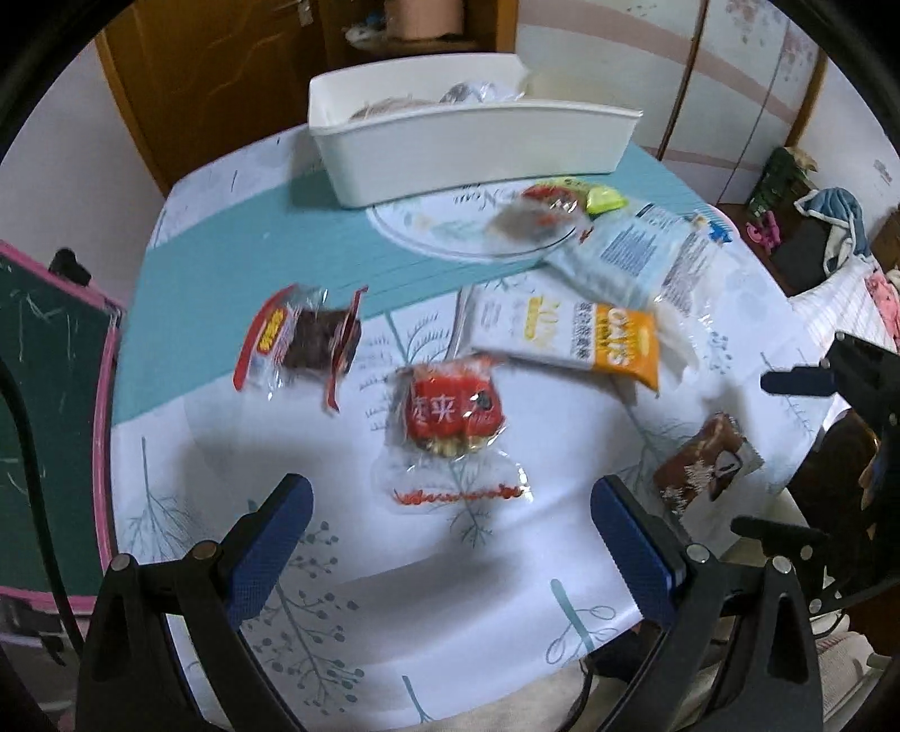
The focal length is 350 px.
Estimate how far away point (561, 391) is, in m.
0.192
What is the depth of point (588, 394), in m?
0.191
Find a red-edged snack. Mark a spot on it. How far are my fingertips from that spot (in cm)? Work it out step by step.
Where the fingertips would meet: pixel (446, 471), depth ≈ 13.1 cm
Red-edged snack: pixel (451, 410), depth ≈ 15.7 cm
Ahead = object depth − fingertip depth = 15.7 − 13.1 = 2.6 cm
Right of the fingertips ≈ 0.2 cm
Down from the fingertips ≈ -2.2 cm
Total distance = √(ahead² + right² + down²) = √(2.6² + 0.2² + (-2.2)²) = 3.4 cm
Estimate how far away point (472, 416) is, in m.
0.158
